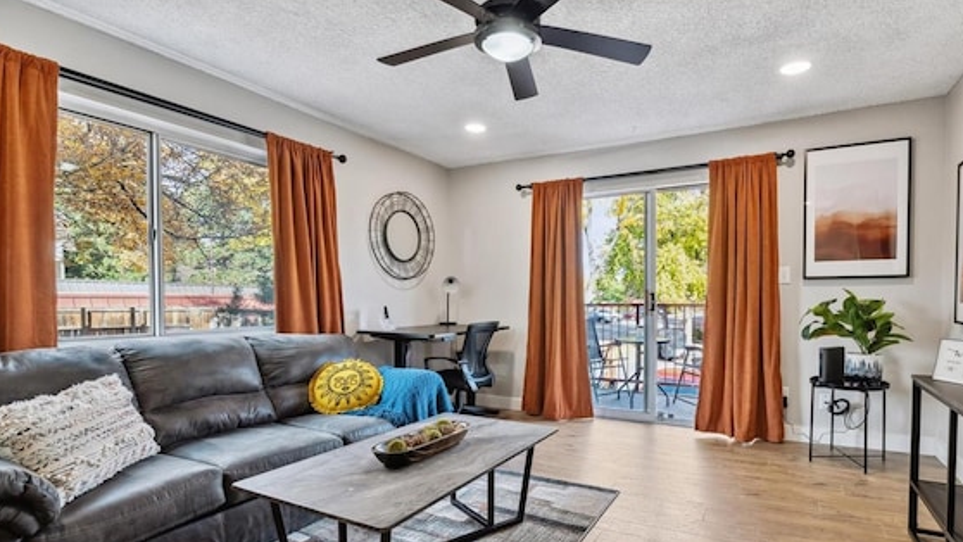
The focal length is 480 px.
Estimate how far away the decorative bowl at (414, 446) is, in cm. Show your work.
Edge pixels: (377, 460), (467, 425)
Actual span ≈ 38.3 cm
Span in pixels = √((467 − 377)² + (460 − 425)²) = 97 px
Distance from the camera = focal length × actual span / span in pixels = 480 × 38.3 / 97 = 189.5 cm
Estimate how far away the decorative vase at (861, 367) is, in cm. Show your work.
Edge pixels: (844, 366), (883, 366)
Actual span ≈ 26.1 cm
Span in pixels = 883 − 844 = 39 px
Distance from the camera = focal length × actual span / span in pixels = 480 × 26.1 / 39 = 321.2 cm
